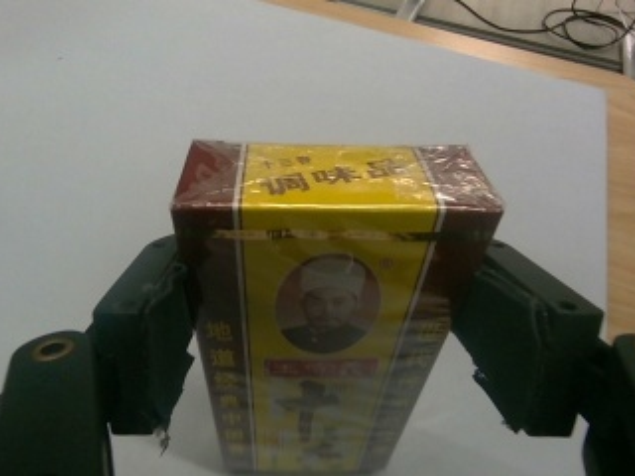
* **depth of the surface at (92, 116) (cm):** 25.7
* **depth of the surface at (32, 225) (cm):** 21.0
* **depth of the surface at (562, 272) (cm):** 22.3
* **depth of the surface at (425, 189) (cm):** 7.4
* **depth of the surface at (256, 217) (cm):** 6.9
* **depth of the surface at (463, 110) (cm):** 28.6
